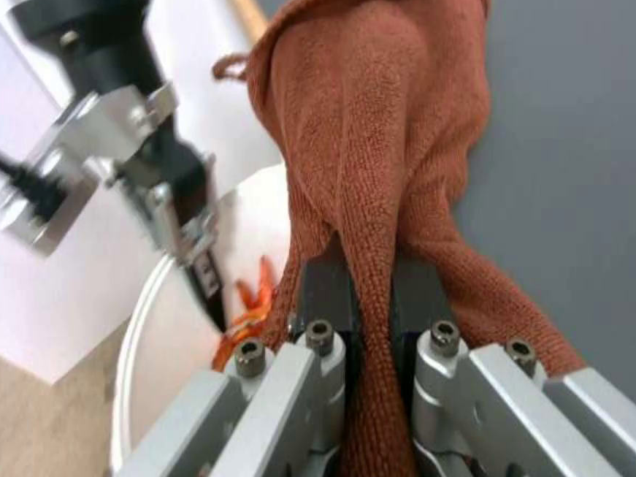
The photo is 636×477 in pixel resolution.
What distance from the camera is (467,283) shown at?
116 mm

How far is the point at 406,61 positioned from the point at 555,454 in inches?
4.71

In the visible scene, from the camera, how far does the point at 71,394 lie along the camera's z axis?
85.8 centimetres

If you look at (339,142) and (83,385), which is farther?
(83,385)

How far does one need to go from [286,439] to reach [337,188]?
7.6 centimetres

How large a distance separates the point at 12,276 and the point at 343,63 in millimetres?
870

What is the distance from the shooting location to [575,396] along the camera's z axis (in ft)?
0.23

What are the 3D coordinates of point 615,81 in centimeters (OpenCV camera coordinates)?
(13.5, -5.3, 15.5)

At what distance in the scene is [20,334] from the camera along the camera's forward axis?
2.613 feet

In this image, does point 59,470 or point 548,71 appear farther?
point 59,470

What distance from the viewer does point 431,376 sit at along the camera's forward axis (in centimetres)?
8.2

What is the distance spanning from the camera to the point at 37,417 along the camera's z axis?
0.85 meters

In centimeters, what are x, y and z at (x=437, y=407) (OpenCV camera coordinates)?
(2.8, 3.0, 8.3)

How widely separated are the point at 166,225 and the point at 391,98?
15.8 centimetres

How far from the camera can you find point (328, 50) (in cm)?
15.9

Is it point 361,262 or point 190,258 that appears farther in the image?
point 190,258

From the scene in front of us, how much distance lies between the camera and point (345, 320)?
93 mm

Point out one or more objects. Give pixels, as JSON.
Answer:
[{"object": "grey mat", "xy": [586, 157]}]
